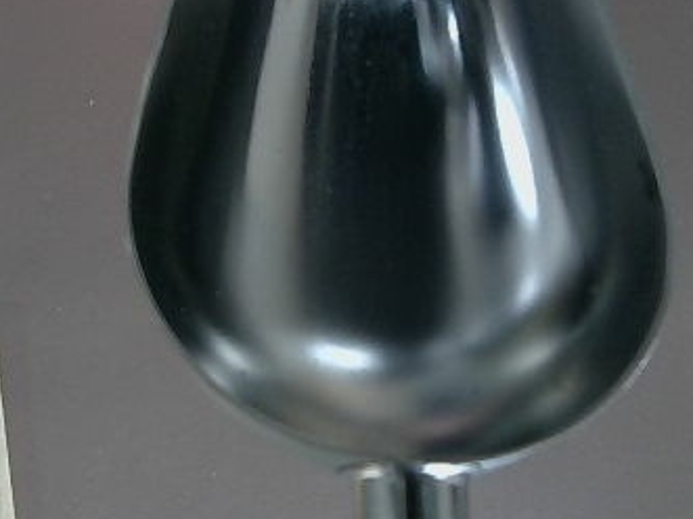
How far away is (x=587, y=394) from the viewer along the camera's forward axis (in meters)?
0.146

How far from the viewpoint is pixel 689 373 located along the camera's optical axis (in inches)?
16.17

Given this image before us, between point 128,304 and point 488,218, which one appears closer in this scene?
point 488,218

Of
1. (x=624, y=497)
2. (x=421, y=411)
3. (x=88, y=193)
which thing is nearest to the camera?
(x=421, y=411)

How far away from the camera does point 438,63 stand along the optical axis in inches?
5.45

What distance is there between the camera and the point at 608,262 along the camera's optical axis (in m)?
0.146

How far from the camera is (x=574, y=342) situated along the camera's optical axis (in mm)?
145

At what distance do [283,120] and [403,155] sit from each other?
18mm

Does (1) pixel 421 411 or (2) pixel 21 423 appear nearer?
(1) pixel 421 411

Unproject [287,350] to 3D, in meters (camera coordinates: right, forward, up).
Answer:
(-0.008, 0.139, -0.013)

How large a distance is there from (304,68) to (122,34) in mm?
242

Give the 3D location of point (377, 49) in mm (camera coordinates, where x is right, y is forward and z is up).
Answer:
(4, 139, 30)

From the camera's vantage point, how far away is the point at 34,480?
1.229 ft

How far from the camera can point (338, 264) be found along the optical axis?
0.454 ft

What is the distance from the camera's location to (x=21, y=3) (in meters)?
0.356

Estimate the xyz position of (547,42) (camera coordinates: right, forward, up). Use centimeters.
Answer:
(2.9, 14.3, 3.2)

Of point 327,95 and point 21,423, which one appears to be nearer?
point 327,95

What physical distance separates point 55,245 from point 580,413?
0.872 feet

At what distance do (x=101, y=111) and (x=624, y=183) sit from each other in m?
0.258

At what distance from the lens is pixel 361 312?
13.8cm

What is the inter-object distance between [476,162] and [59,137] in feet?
0.850

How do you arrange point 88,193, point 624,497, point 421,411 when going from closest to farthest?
point 421,411
point 88,193
point 624,497

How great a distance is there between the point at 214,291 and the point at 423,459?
3.9 centimetres
